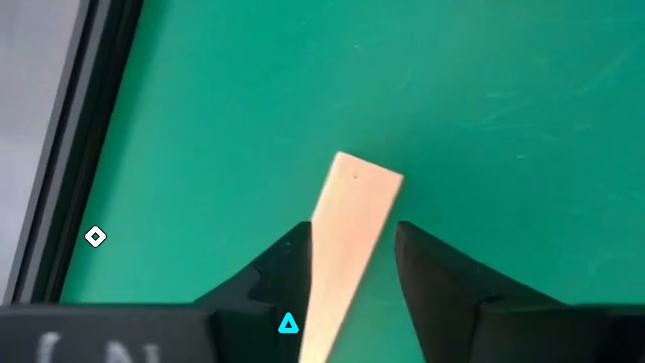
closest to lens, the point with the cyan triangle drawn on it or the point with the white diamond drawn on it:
The point with the cyan triangle drawn on it
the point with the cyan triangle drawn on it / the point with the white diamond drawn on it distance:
7.0 in
